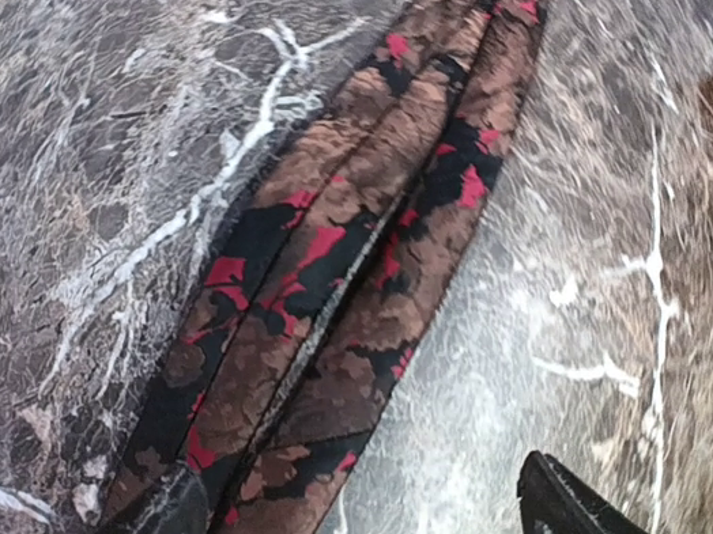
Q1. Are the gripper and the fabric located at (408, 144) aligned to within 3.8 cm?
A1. no

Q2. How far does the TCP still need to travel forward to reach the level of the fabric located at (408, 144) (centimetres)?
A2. Close to 13.7 cm.

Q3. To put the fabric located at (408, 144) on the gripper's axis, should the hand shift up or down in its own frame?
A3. You'd move up.

